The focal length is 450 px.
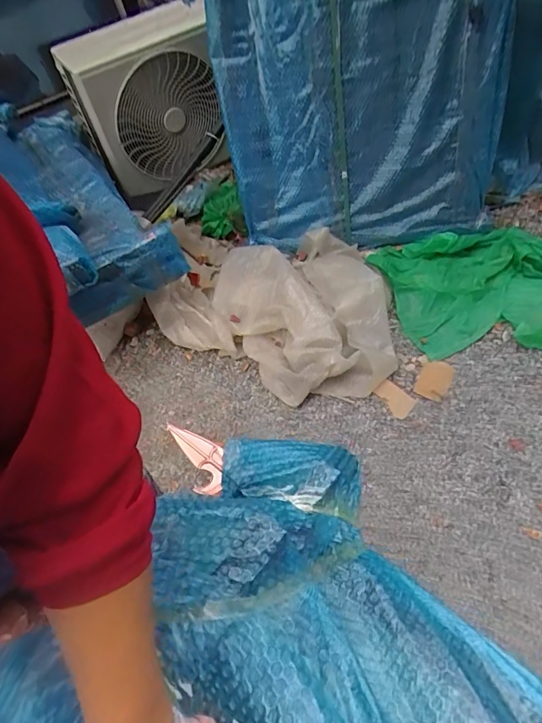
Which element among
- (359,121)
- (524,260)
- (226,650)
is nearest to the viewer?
(226,650)

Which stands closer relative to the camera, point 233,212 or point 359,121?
point 359,121

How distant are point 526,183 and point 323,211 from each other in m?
1.028

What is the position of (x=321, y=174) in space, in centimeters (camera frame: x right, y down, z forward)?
(15.2, -56.8, 135.7)

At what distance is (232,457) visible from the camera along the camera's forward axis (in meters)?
0.593

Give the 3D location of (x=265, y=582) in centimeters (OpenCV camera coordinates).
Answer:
(-0.6, 21.5, 43.5)

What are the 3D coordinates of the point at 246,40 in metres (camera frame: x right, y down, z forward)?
(-0.062, -0.814, 1.133)

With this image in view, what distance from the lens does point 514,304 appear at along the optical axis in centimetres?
142.5

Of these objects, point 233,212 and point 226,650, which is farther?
point 233,212

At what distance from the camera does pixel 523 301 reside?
1425 mm

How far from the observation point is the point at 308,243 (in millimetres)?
1445

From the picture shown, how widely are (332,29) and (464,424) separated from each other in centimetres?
108.5

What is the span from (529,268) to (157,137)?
1.323 m

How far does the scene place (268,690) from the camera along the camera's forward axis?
1.245ft

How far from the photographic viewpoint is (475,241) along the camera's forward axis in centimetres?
151.5

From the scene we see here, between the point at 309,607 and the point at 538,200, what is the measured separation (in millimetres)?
1873

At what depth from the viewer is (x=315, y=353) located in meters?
1.259

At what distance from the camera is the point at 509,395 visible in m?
1.284

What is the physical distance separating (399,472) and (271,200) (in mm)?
915

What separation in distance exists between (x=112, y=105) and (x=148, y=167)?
22.6 centimetres

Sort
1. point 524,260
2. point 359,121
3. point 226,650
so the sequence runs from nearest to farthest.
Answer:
point 226,650, point 359,121, point 524,260

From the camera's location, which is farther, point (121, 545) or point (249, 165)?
point (249, 165)

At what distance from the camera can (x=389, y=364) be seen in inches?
51.79
